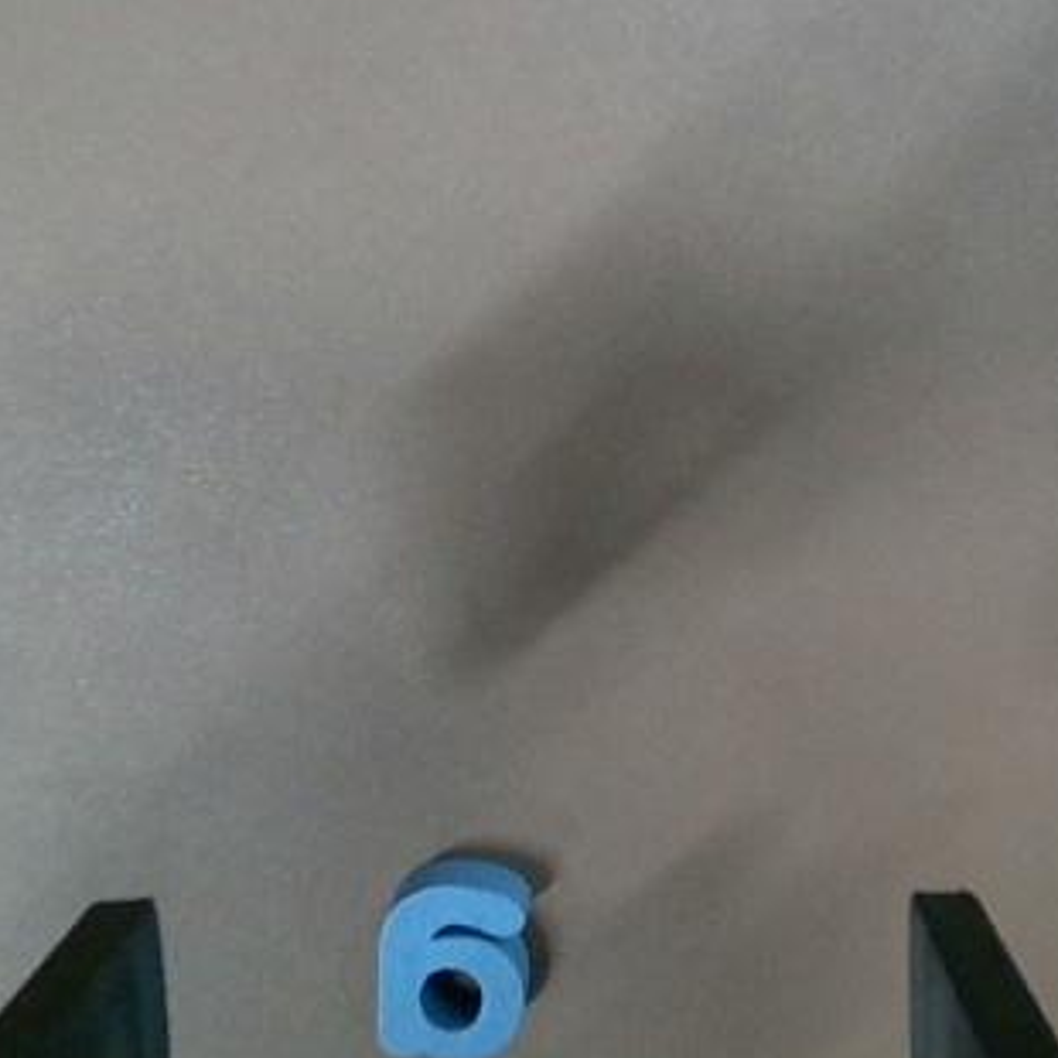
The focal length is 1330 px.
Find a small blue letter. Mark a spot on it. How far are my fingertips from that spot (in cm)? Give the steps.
Where the fingertips would meet: pixel (537, 919), depth ≈ 16.4 cm
Small blue letter: pixel (455, 930), depth ≈ 21.1 cm
Ahead = object depth − fingertip depth = 21.1 − 16.4 = 4.7 cm
Right of the fingertips ≈ -1.6 cm
Down from the fingertips ≈ 1.9 cm
Total distance = √(ahead² + right² + down²) = √(4.7² + (-1.6)² + 1.9²) = 5.3 cm
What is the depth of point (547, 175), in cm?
18.5
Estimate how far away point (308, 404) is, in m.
0.194
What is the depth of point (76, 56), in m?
0.182
